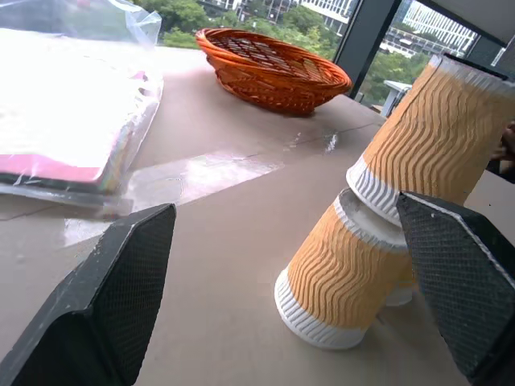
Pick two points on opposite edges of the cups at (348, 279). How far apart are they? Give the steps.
Physical size ≈ 5.8 cm
Endpoints: (301, 246), (382, 304)
Apparent size = √((382 - 301)² + (304 - 246)²) = 100 px
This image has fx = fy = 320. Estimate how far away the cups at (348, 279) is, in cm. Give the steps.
Distance = focal length · physical size / apparent size = 320 · 5.8 / 100 = 18.6 cm
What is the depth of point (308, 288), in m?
0.19
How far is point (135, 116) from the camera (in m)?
0.32
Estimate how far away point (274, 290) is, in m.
0.21
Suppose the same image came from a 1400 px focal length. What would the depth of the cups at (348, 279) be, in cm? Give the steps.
Distance = focal length · physical size / apparent size = 1400 · 5.8 / 100 = 81.2 cm
